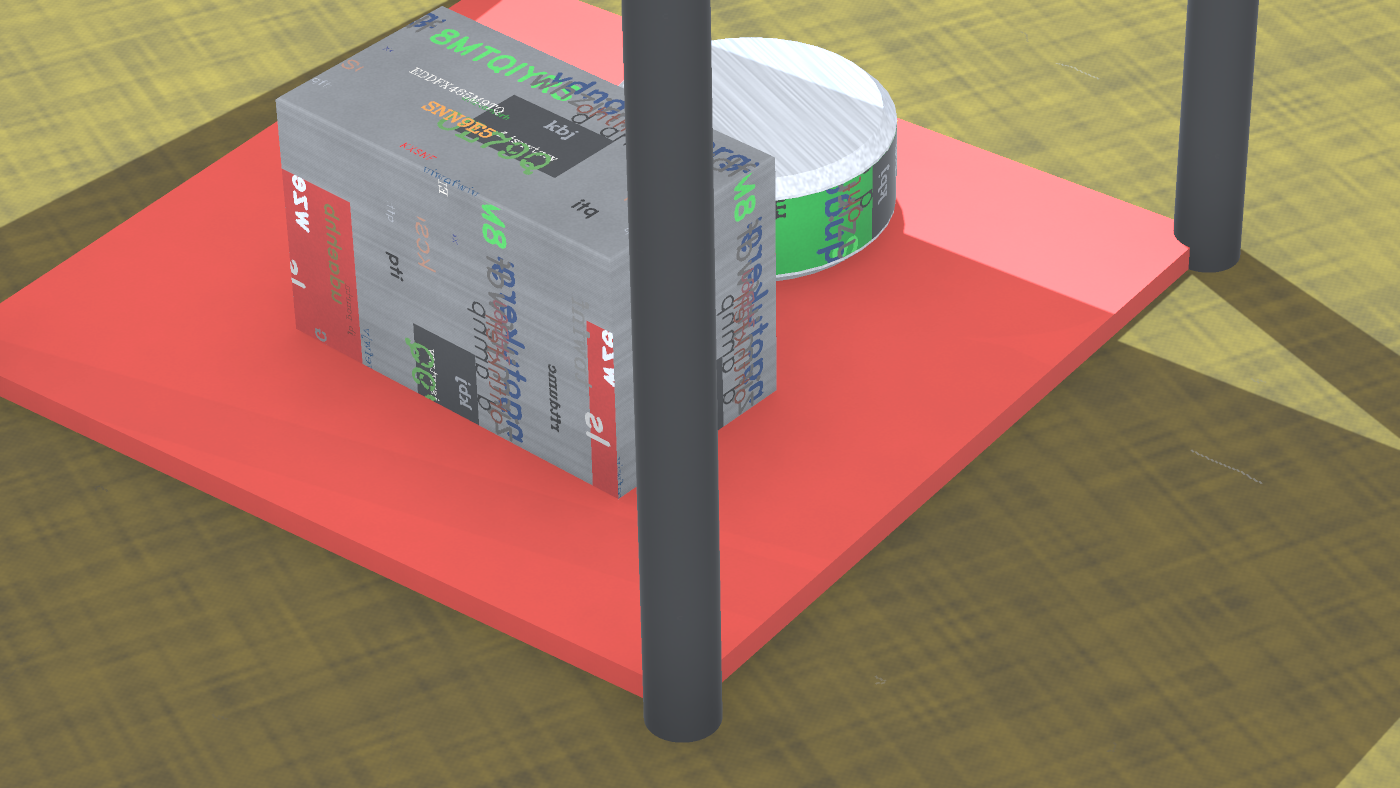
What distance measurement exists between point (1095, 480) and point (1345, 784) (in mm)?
134

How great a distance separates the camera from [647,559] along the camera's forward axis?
98.1cm

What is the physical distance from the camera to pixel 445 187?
1066 mm

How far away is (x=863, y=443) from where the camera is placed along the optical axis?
1.097 meters

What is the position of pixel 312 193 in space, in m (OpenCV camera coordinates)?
(-0.105, -0.054, 1.108)

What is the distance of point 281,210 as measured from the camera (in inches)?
47.03

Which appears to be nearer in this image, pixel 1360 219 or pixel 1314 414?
pixel 1314 414

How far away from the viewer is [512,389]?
3.568 ft

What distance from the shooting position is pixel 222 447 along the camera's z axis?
1101 millimetres

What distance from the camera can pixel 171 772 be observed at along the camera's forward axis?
100.4 cm

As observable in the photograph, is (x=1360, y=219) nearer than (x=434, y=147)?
No

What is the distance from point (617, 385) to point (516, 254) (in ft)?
0.141

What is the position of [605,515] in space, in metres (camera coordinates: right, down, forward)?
(-0.025, 0.032, 1.074)

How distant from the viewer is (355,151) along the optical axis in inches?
42.76

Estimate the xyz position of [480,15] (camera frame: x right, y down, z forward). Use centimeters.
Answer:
(-6.9, -11.9, 128.4)

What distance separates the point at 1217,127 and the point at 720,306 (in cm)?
16.3

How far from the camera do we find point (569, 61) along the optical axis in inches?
49.61

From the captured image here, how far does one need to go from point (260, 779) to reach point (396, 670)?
51 millimetres

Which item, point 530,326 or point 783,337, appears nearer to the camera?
point 530,326

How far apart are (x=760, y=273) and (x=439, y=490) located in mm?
103
